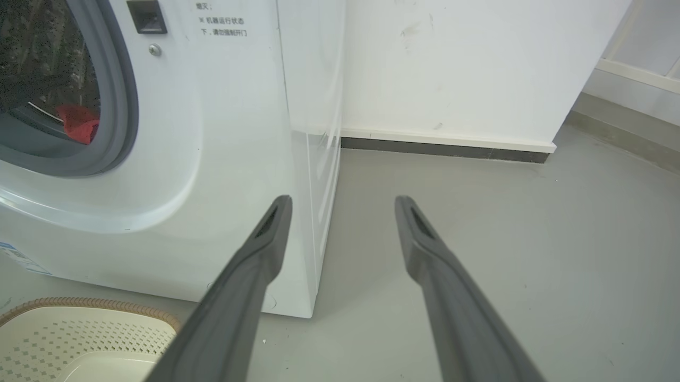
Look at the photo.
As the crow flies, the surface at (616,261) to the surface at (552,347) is 32 cm.
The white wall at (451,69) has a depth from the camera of 70 cm.
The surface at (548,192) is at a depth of 74 cm.
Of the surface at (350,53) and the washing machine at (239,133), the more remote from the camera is the surface at (350,53).
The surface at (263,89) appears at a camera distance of 18 cm.
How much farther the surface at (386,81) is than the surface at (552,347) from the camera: 30 cm.
